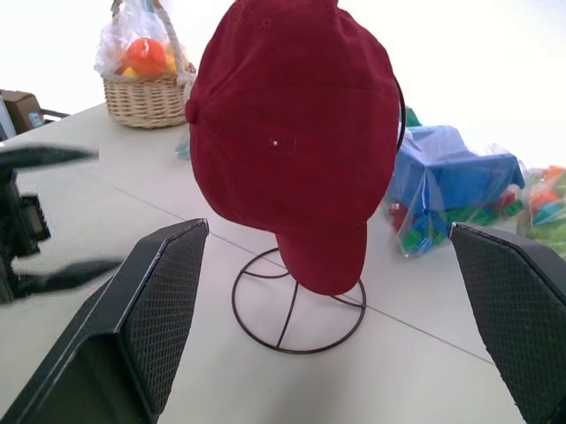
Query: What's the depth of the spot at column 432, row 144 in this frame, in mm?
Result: 501 millimeters or so.
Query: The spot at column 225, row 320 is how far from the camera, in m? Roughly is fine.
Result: That's 0.39 meters.
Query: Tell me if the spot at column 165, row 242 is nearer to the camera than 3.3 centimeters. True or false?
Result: False.
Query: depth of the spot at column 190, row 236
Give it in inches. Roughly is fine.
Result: The camera is 3 inches from the spot at column 190, row 236.
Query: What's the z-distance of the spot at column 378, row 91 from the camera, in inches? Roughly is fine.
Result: Maybe 7 inches.
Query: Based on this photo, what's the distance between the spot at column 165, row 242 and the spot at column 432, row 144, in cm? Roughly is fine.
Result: Close to 50 centimeters.
